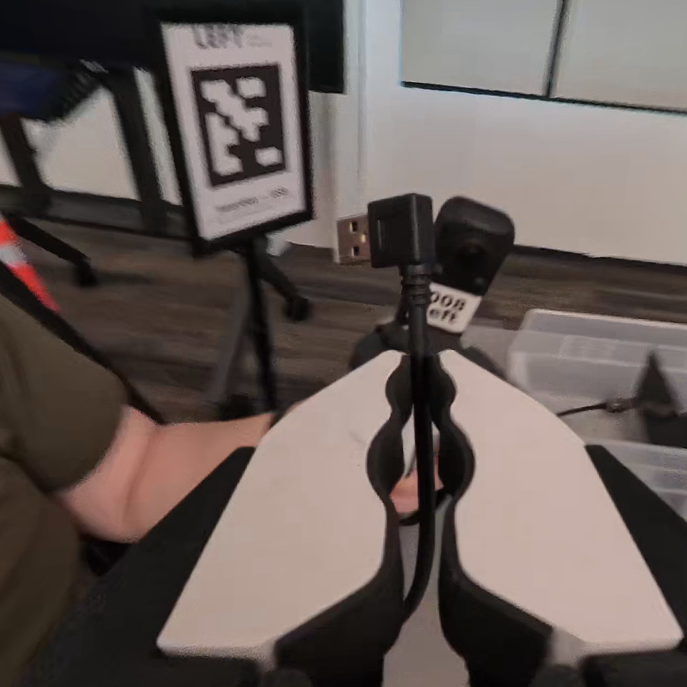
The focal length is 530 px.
1. Which is the more faraway one, pixel (594,212) or pixel (169,30)?
Pixel (594,212)
2. So how far away from us is pixel (232,553) in this picture in cm?
8 cm
3. Depth of pixel (131,30) from the viewer in cm?
143 cm
